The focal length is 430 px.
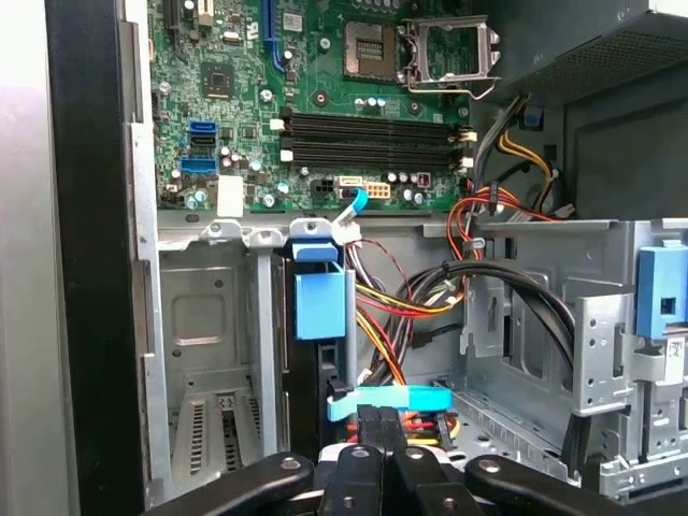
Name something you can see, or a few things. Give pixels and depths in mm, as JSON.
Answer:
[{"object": "disk", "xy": [319, 306], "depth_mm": 170}]

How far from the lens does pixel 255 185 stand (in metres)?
0.292

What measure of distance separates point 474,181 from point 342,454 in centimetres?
27.2

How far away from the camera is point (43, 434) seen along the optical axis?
0.926 feet

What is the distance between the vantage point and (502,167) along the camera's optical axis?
1.196 ft

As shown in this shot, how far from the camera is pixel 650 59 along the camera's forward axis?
0.273 m

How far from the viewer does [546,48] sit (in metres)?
0.275

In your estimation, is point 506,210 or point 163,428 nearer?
point 163,428

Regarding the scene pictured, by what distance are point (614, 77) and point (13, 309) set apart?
1.450 ft

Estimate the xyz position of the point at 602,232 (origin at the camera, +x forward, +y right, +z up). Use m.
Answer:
(0.231, 0.142, 0.017)

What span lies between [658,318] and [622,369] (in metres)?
0.031

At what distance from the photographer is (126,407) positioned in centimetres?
13.6

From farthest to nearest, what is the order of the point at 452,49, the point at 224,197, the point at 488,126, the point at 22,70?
1. the point at 488,126
2. the point at 452,49
3. the point at 22,70
4. the point at 224,197

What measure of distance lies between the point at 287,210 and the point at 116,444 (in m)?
0.199

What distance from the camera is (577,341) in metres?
0.210

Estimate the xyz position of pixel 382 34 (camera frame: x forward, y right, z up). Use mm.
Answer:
(313, 28, 169)

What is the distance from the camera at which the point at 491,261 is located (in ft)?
0.946

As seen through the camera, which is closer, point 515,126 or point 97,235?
point 97,235
